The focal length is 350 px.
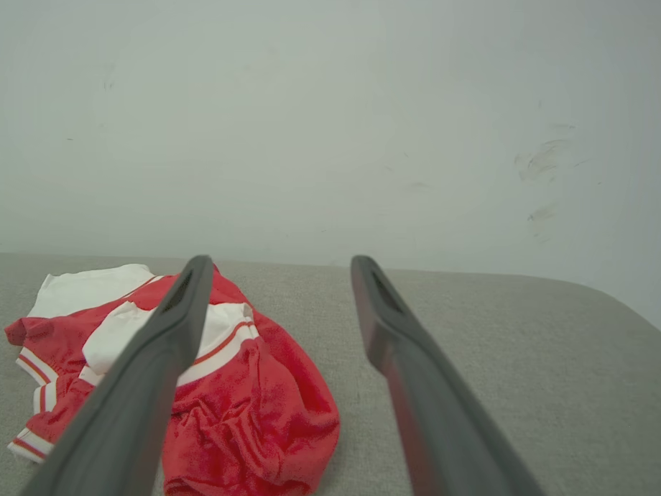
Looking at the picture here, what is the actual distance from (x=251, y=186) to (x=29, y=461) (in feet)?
1.68

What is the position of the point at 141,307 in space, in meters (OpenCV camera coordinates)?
(-0.172, 0.054, 0.300)

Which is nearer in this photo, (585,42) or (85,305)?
(85,305)

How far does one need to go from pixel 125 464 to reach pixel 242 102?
61.0 cm

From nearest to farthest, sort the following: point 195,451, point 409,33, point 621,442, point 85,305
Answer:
point 195,451 → point 621,442 → point 85,305 → point 409,33

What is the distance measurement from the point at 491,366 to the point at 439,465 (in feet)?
0.95

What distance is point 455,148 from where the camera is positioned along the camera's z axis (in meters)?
0.61

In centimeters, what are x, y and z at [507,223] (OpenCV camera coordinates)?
(30.4, -4.2, 65.5)

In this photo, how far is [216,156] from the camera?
0.62 meters

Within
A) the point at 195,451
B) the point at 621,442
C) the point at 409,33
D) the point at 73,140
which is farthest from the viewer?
the point at 73,140

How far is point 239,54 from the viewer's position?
0.55 meters

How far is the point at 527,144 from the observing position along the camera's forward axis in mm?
601

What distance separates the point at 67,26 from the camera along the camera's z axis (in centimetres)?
53.3

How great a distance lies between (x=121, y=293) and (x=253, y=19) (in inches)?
18.01

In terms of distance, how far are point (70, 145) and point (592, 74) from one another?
2.933ft

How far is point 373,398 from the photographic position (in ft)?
0.90

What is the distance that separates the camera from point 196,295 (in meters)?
0.09

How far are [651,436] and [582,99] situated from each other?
494 millimetres

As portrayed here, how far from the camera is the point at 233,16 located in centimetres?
53.0

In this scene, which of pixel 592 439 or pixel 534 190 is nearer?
pixel 592 439

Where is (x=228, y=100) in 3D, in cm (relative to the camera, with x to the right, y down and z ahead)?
(-17.3, -25.2, 57.9)

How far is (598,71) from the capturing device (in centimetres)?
55.5

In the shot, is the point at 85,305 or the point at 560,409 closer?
the point at 560,409
